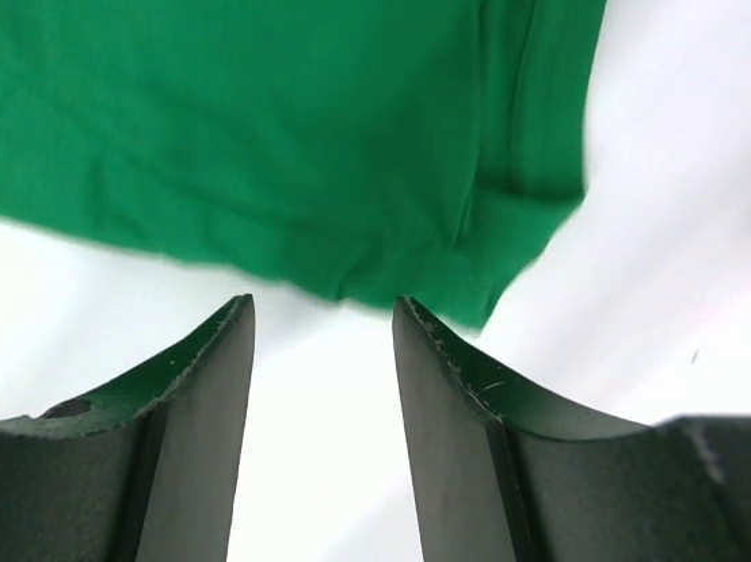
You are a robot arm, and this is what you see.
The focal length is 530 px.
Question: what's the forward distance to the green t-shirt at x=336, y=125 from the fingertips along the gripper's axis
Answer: about 8.1 cm

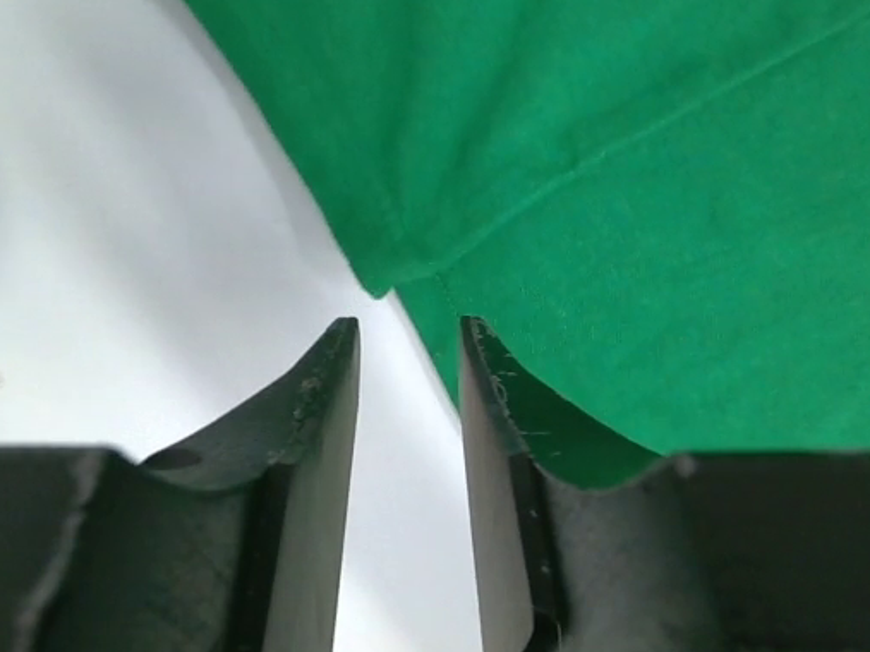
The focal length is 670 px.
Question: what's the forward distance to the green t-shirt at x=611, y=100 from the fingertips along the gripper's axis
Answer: about 6.3 cm

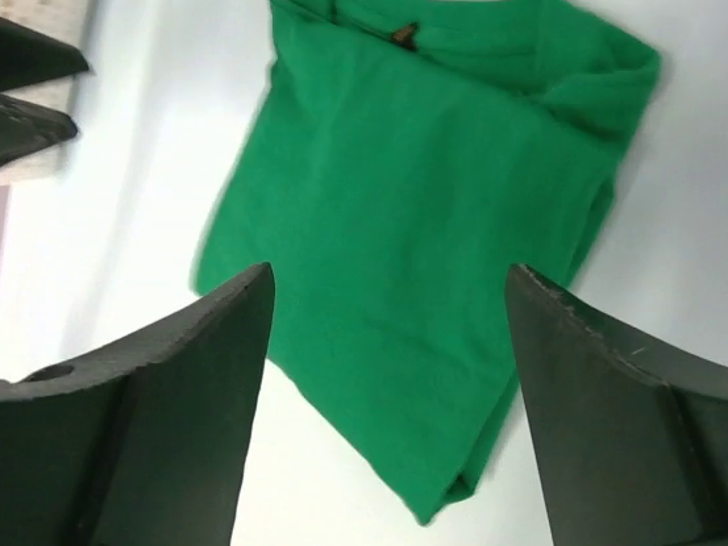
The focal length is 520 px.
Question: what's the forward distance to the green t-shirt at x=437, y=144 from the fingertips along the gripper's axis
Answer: about 11.4 cm

